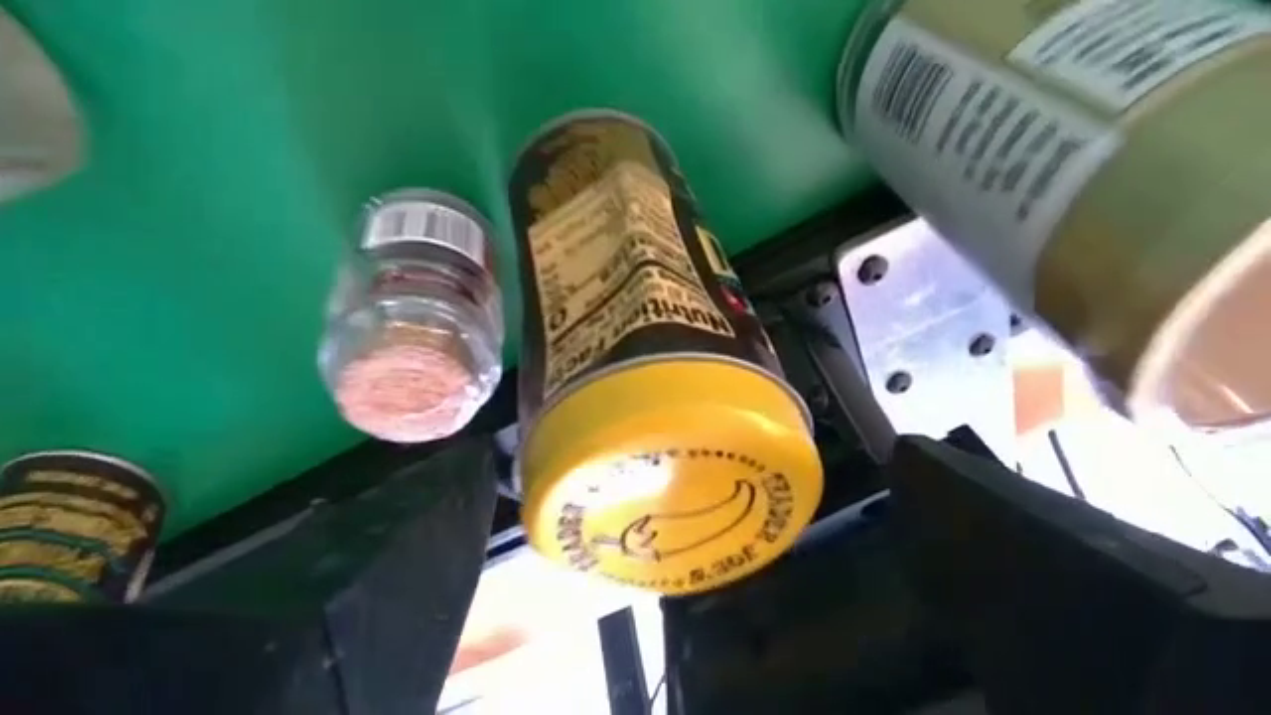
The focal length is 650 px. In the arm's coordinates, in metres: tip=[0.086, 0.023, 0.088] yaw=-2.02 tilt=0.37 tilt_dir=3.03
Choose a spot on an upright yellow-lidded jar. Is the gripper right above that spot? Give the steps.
Upright yellow-lidded jar: at (666, 457)
Spot straight below the gripper: (694, 467)
Error right in the picture: about -0.006 m
Error up in the picture: about 0.016 m
Picture right, in the arm's axes = (cos(yaw), sin(yaw)) = (cos(-2.02), sin(-2.02)) = (-0.434, -0.901)
Picture up, in the arm's axes = (-sin(yaw), cos(yaw)) = (0.901, -0.434)
Move = error right * picture right + error up * picture up = -0.006 * (-0.434, -0.901) + 0.016 * (0.901, -0.434) = (0.017, -0.002) m
New position = tip + move = (0.086, 0.023) + (0.017, -0.002) = (0.103, 0.021) m
Length of the move = sqrt(0.017^2 + (-0.002)^2) = 0.017 m
Lined up (within 0.02 m)? 0.017 < 0.02, so yes
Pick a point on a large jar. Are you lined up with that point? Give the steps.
Large jar: at (1073, 159)
Spot straight below the gripper: (694, 467)
Error right in the picture: about 0.061 m
Error up in the picture: about 0.044 m
Picture right, in the arm's axes = (cos(yaw), sin(yaw)) = (cos(-2.02), sin(-2.02)) = (-0.434, -0.901)
Picture up, in the arm's axes = (-sin(yaw), cos(yaw)) = (0.901, -0.434)
Move = error right * picture right + error up * picture up = 0.061 * (-0.434, -0.901) + 0.044 * (0.901, -0.434) = (0.013, -0.074) m
New position = tip + move = (0.086, 0.023) + (0.013, -0.074) = (0.099, -0.051) m
Length of the move = sqrt(0.013^2 + (-0.074)^2) = 0.075 m
Lined up (within 0.02 m)? 0.075 >= 0.02, so no
